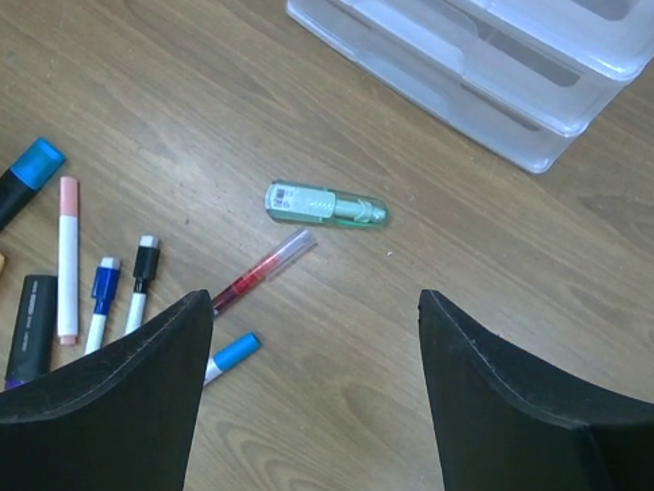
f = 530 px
point (30, 463) z-depth ... 6 centimetres
point (550, 142) camera distance ... 33 centimetres
point (556, 94) z distance from camera ... 28 centimetres
depth to point (147, 218) ... 39 centimetres
distance camera to point (41, 150) ... 39 centimetres
point (218, 417) observed depth ... 36 centimetres
point (273, 130) depth (from camera) ... 40 centimetres
